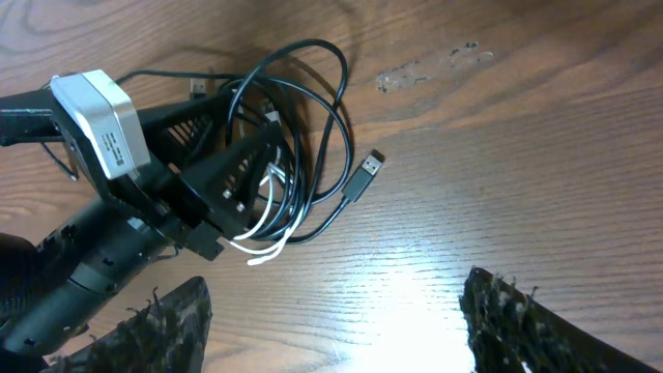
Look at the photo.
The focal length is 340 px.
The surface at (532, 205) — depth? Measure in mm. Looks like 222 mm.
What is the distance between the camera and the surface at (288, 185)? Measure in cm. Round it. That's 28 cm.
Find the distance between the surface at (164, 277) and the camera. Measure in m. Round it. The depth is 0.39 m.
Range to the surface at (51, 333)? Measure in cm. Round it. About 20 cm.
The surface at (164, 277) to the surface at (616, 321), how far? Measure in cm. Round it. About 41 cm apart.
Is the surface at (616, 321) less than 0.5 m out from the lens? Yes
